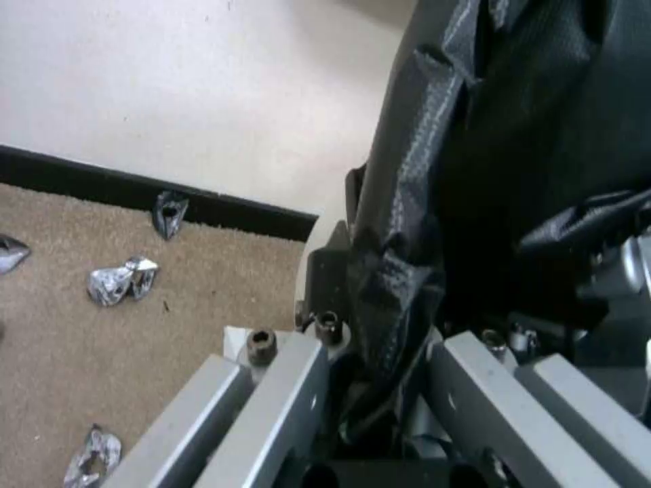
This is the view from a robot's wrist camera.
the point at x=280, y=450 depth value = 7.1 centimeters
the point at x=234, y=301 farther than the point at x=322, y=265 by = 42.2 centimeters
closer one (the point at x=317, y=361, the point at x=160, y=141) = the point at x=317, y=361
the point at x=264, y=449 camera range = 6.5 centimeters
